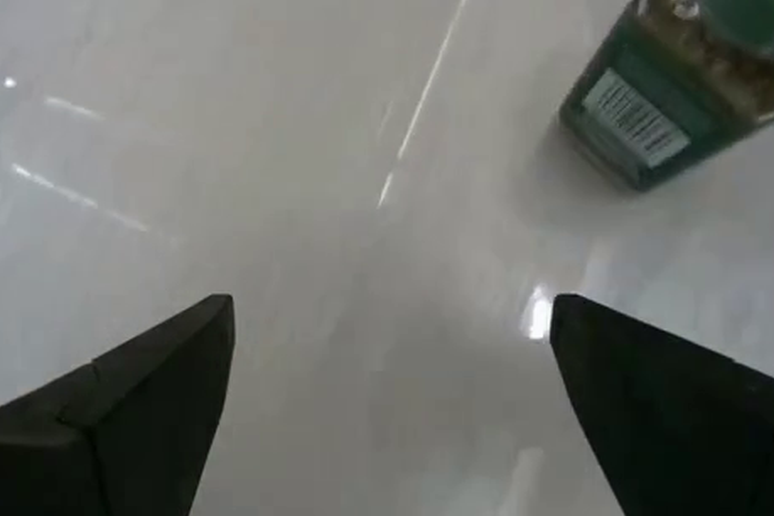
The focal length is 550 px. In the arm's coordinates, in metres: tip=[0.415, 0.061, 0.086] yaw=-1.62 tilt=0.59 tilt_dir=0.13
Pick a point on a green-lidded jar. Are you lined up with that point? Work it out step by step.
Green-lidded jar: at (747, 24)
Going straight down, the gripper lands at: (404, 330)
Error right in the image: about 0.069 m
Error up in the image: about 0.054 m
Image right, in the arm's axes = (cos(yaw), sin(yaw)) = (cos(-1.62), sin(-1.62)) = (-0.049, -0.999)
Image up, in the arm's axes = (-sin(yaw), cos(yaw)) = (0.999, -0.049)
Move = error right * image right + error up * image up = 0.069 * (-0.049, -0.999) + 0.054 * (0.999, -0.049) = (0.051, -0.072) m
New position = tip + move = (0.415, 0.061) + (0.051, -0.072) = (0.466, -0.011) m
Distance to move = sqrt(0.051^2 + (-0.072)^2) = 0.088 m
Lined up (within 0.02 m)? 0.088 >= 0.02, so no
